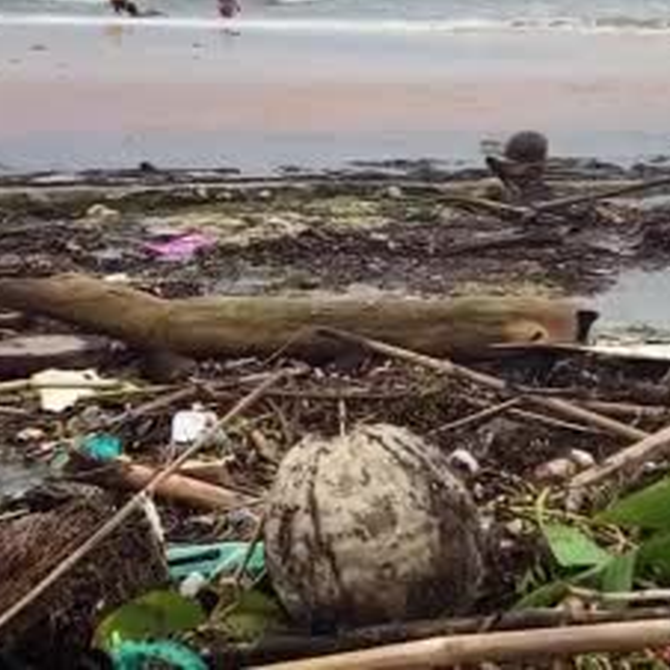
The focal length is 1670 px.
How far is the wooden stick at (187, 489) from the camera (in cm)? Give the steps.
Edges: (106, 467), (248, 509)
True span: about 35.9 cm
Span in the image = sqrt((248 - 106)^2 + (509 - 467)^2) = 148 px
Distance = focal length * true span / span in the image = 1670 * 35.9 / 148 = 405.1 cm
